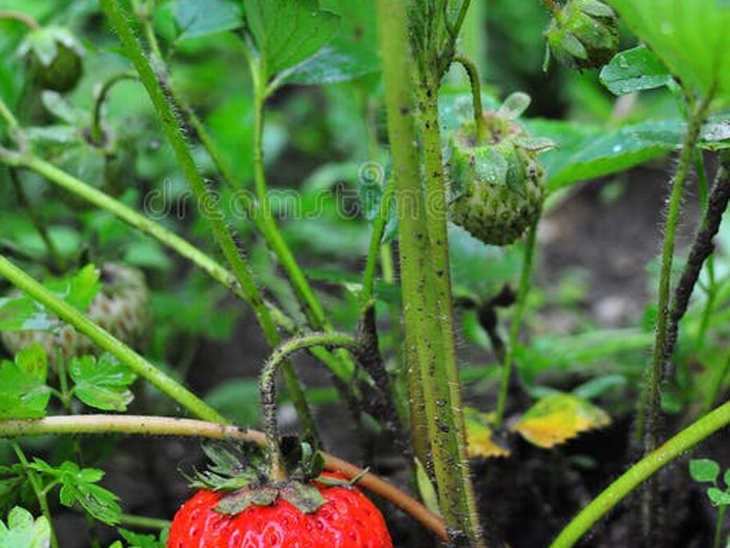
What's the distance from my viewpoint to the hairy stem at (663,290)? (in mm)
Looks like 279 mm.
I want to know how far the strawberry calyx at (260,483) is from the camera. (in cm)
It's about 27.6 cm away.
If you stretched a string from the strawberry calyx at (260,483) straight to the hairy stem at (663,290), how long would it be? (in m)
Estimated: 0.070 m.
